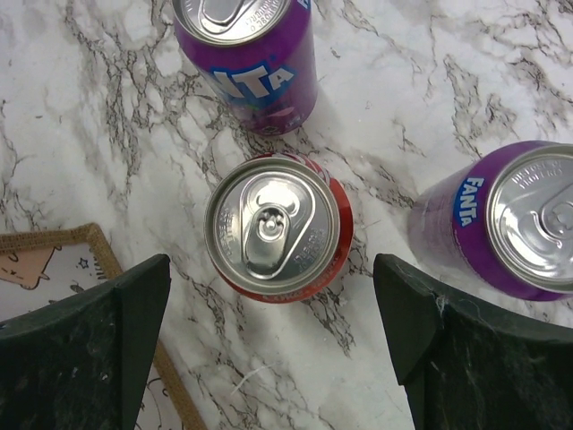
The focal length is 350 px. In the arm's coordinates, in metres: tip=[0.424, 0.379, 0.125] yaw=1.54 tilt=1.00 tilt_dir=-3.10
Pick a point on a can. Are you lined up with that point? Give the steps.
Can: at (279, 226)
Going straight down, the gripper lands at: (272, 259)
Offset right in the picture ≈ 0.005 m
Offset up in the picture ≈ 0.013 m
Picture right, in the arm's axes = (cos(yaw), sin(yaw)) = (cos(1.54), sin(1.54)) = (0.031, 1.000)
Picture up, in the arm's axes = (-sin(yaw), cos(yaw)) = (-1.000, 0.031)
Move = offset right · picture right + offset up · picture up = 0.005 · (0.031, 1.000) + 0.013 · (-1.000, 0.031) = (-0.013, 0.005) m
Target = tip + move = (0.424, 0.379) + (-0.013, 0.005) = (0.411, 0.384) m
Distance to move = √((-0.013)² + 0.005²) = 0.014 m
Lined up (within 0.02 m)? 0.014 < 0.02, so yes
